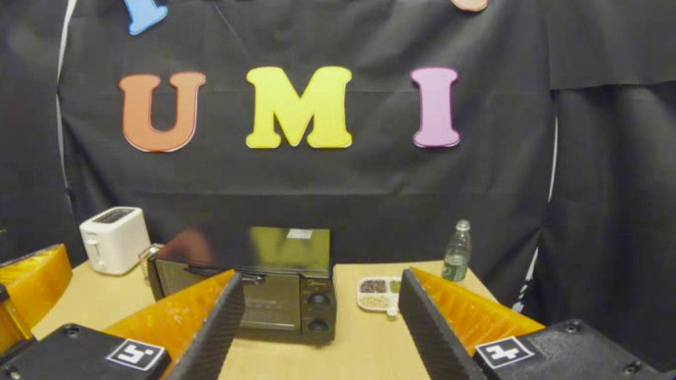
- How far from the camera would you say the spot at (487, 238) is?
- 40.4 in
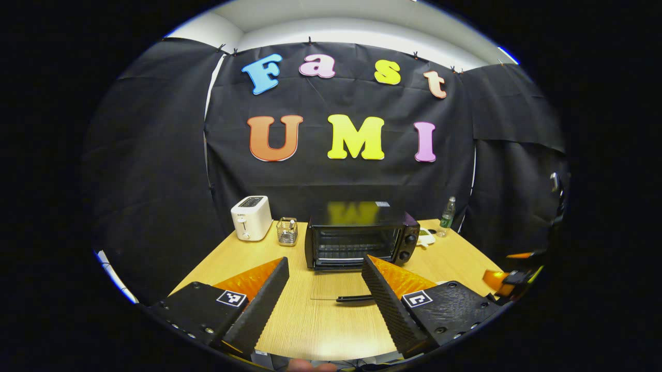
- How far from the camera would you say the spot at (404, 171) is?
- 34.6 in
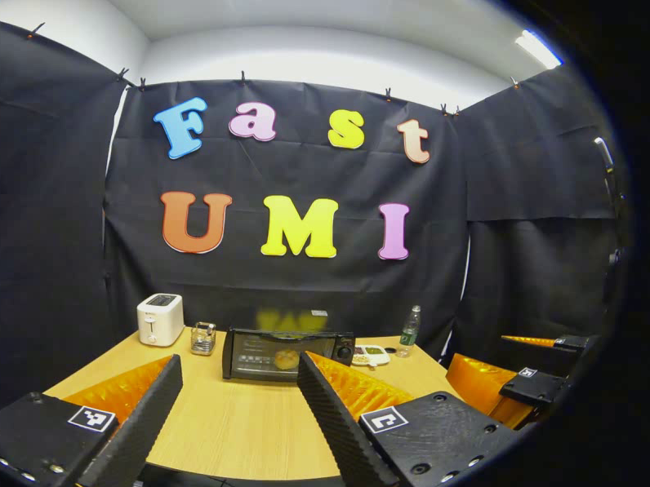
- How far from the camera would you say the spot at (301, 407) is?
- 19.3 in
